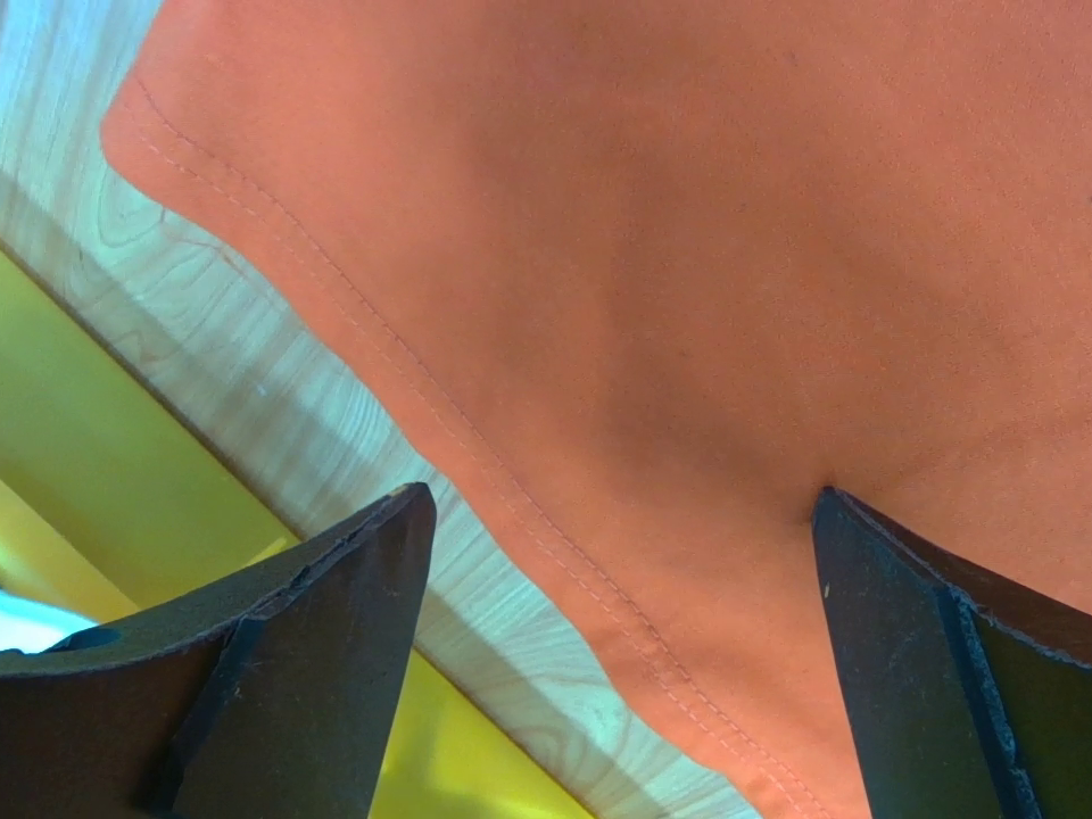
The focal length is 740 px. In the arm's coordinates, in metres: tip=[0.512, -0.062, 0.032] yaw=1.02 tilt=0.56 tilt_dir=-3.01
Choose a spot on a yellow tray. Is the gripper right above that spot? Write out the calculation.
Yellow tray: at (49, 464)
Spot straight below the gripper: (653, 470)
Offset right in the picture ≈ -0.140 m
Offset up in the picture ≈ -0.006 m
Picture right, in the arm's axes = (cos(yaw), sin(yaw)) = (cos(1.02), sin(1.02)) = (0.523, 0.852)
Picture up, in the arm's axes = (-sin(yaw), cos(yaw)) = (-0.852, 0.523)
Move = offset right * picture right + offset up * picture up = -0.140 * (0.523, 0.852) + (-0.006) * (-0.852, 0.523) = (-0.068, -0.122) m
Target = tip + move = (0.512, -0.062) + (-0.068, -0.122) = (0.444, -0.184) m
Distance to move = sqrt((-0.068)^2 + (-0.122)^2) = 0.140 m
Lined up (within 0.02 m)? 0.140 >= 0.02, so no
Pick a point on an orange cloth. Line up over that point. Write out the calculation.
Orange cloth: at (726, 254)
Spot straight below the gripper: (653, 470)
Offset right in the picture ≈ 0.014 m
Offset up in the picture ≈ 0.050 m
Picture right, in the arm's axes = (cos(yaw), sin(yaw)) = (cos(1.02), sin(1.02)) = (0.523, 0.852)
Picture up, in the arm's axes = (-sin(yaw), cos(yaw)) = (-0.852, 0.523)
Move = offset right * picture right + offset up * picture up = 0.014 * (0.523, 0.852) + 0.050 * (-0.852, 0.523) = (-0.035, 0.038) m
Target = tip + move = (0.512, -0.062) + (-0.035, 0.038) = (0.477, -0.024) m
Distance to move = sqrt((-0.035)^2 + 0.038^2) = 0.052 m
Lined up already (within 0.02 m)? 0.052 >= 0.02, so no
